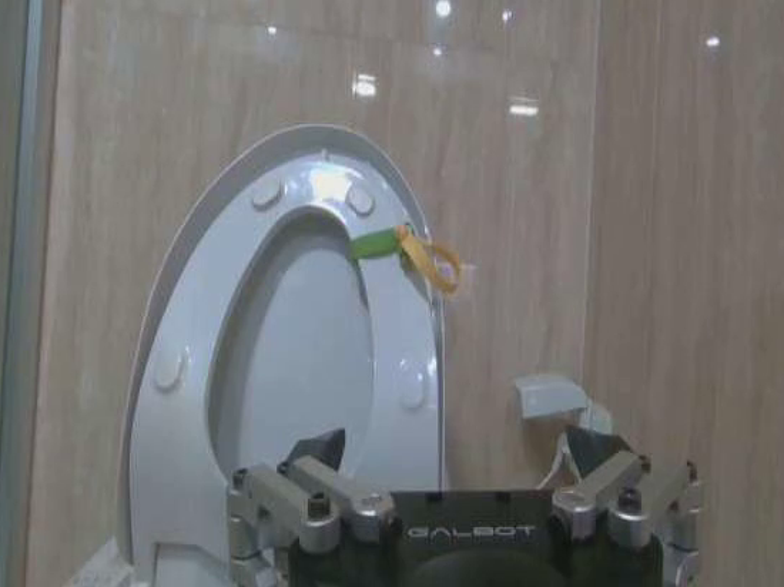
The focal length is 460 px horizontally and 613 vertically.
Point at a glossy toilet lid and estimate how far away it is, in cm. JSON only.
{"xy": [275, 342], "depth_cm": 62.0}
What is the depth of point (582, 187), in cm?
91.5
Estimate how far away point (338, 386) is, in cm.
61.0
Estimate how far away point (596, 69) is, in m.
0.933
